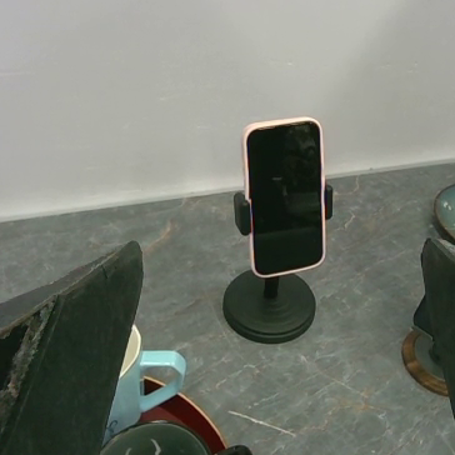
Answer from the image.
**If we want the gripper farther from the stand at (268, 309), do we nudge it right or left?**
Right.

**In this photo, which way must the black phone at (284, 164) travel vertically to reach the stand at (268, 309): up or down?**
Down.

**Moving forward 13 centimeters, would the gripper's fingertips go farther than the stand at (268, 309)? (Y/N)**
N.

